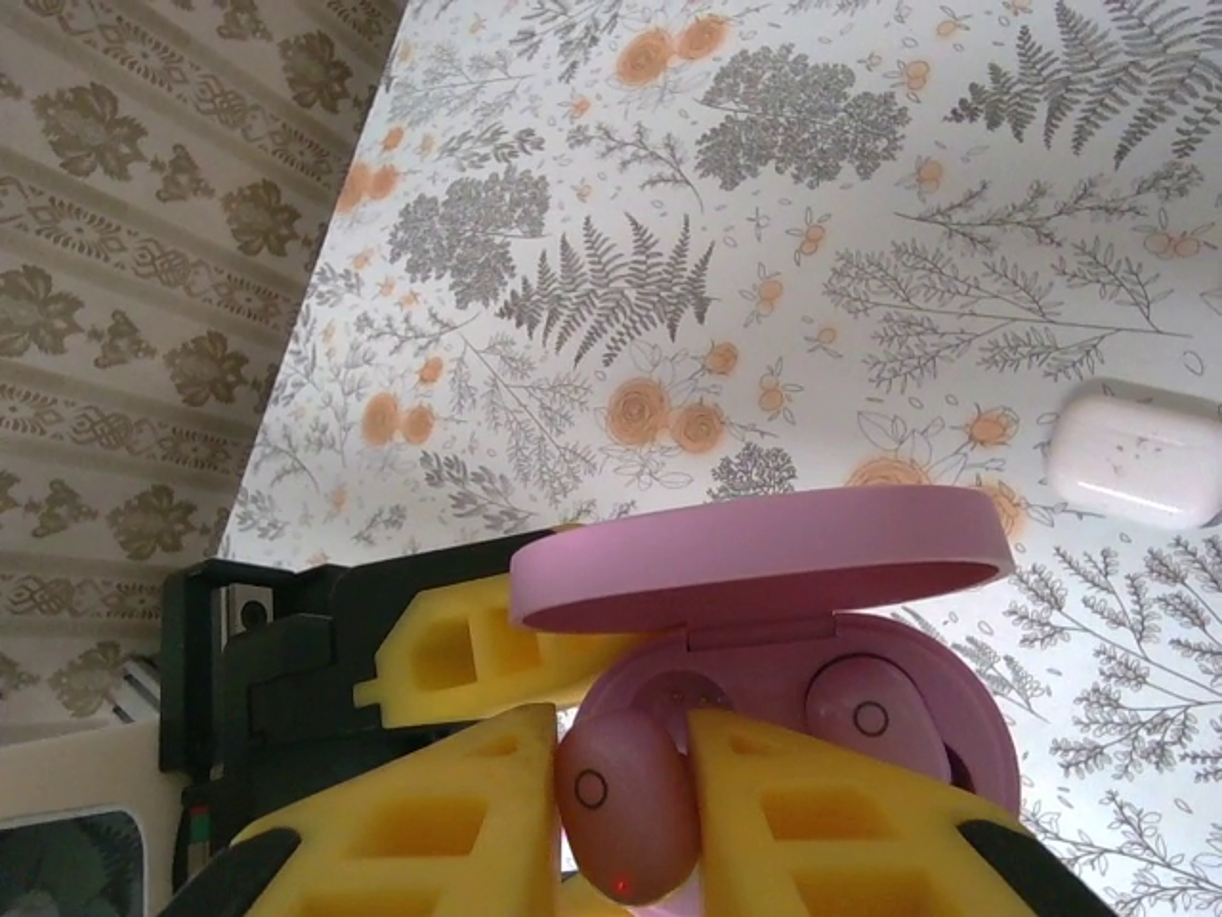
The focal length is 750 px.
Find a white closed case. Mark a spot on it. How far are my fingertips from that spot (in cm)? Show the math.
Where the fingertips would meet: at (625, 742), depth ≈ 9.3 cm
White closed case: at (1137, 455), depth ≈ 28.1 cm
Forward = object depth - fingertip depth = 28.1 - 9.3 = 18.8 cm
Right of the fingertips ≈ 19.7 cm
Down from the fingertips ≈ -3.6 cm
Total distance = √(forward² + right² + down²) = √(18.8² + 19.7² + (-3.6)²) = 27.5 cm
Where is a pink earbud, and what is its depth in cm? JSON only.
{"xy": [625, 812], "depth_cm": 7.7}
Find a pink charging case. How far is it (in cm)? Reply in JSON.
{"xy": [764, 554], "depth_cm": 7.2}
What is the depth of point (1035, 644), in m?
0.304
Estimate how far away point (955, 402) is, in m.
0.340
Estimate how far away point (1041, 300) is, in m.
0.329
